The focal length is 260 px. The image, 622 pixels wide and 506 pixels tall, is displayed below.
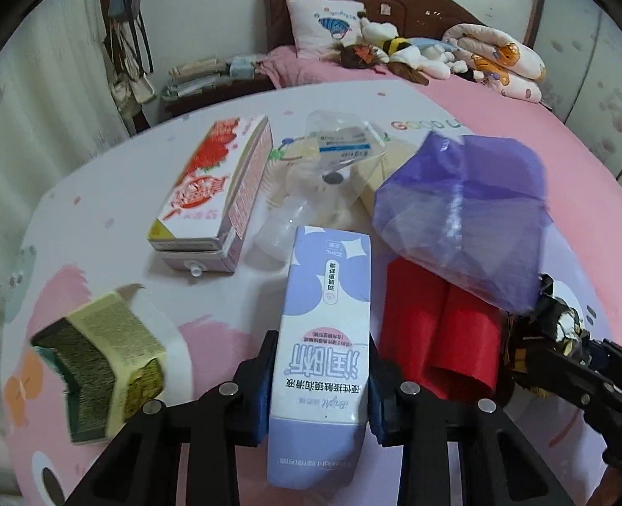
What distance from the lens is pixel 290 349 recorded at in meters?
0.09

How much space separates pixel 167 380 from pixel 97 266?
12.0 cm

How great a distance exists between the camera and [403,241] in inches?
4.17

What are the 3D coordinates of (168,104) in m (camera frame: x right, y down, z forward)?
(-0.568, -0.606, 0.802)

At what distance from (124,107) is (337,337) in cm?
112.1

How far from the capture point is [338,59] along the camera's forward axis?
0.81 metres

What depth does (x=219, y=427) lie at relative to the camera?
0.187 feet

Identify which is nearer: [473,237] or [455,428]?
[455,428]

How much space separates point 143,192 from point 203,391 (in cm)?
18.6

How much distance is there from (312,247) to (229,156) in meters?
0.09

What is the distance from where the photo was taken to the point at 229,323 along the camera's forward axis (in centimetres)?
13.2

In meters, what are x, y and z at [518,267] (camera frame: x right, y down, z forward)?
(0.083, 0.004, 0.080)

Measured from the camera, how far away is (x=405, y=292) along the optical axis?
12.0 centimetres

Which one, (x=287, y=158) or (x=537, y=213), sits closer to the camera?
(x=537, y=213)

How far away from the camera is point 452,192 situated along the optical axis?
102 millimetres

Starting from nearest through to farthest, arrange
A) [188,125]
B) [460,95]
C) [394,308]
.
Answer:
[394,308] → [188,125] → [460,95]

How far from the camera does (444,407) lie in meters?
0.06
